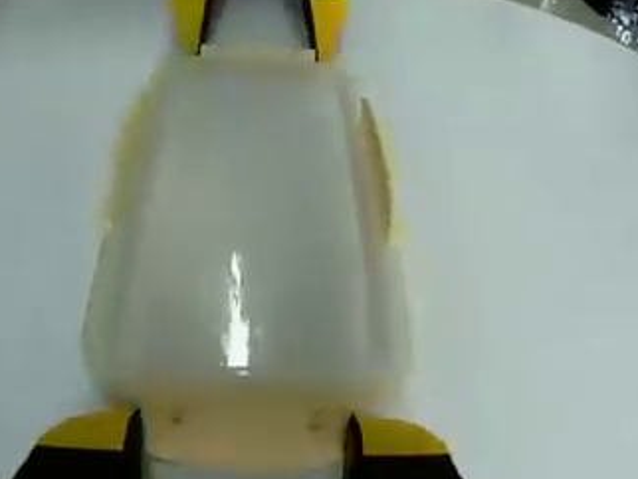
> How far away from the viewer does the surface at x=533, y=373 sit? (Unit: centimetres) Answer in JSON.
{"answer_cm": 15}
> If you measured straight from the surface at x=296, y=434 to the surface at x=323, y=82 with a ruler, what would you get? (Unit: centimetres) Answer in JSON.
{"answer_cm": 16}
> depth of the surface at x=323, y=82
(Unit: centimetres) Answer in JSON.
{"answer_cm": 20}
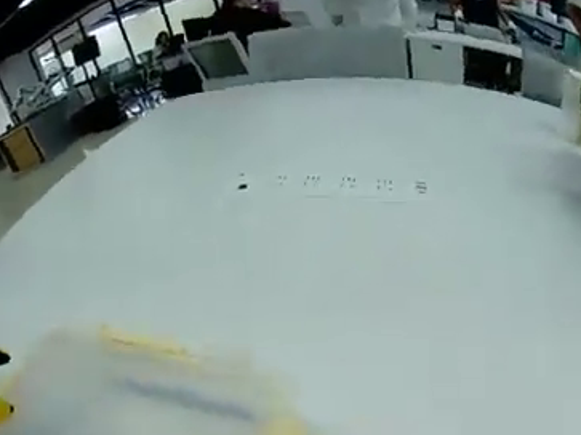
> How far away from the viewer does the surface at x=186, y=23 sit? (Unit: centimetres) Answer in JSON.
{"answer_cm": 406}
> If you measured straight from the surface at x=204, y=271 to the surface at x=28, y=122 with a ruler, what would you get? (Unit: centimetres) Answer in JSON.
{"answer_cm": 473}
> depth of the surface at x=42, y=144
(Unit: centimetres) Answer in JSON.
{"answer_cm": 362}
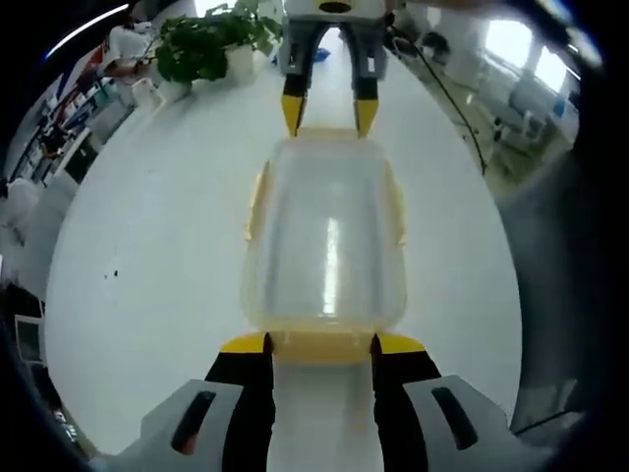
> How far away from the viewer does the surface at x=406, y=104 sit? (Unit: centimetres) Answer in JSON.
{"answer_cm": 35}
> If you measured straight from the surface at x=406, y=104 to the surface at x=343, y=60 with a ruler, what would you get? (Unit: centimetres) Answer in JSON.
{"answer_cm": 34}
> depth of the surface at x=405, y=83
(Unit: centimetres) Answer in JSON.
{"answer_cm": 41}
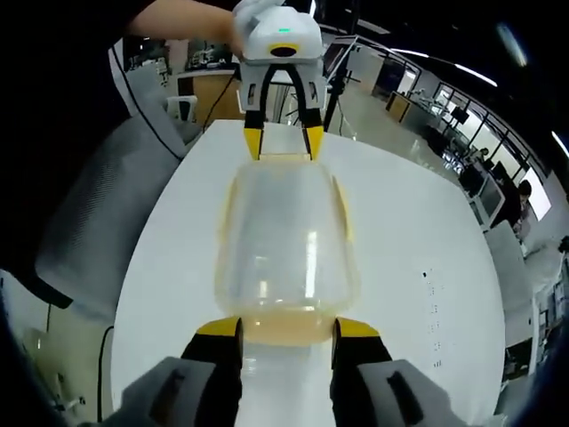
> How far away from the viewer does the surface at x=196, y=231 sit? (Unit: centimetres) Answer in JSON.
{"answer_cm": 30}
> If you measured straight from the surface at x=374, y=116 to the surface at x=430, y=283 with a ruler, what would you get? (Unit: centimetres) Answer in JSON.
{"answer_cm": 423}
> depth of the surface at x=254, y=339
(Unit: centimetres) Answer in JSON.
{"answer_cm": 11}
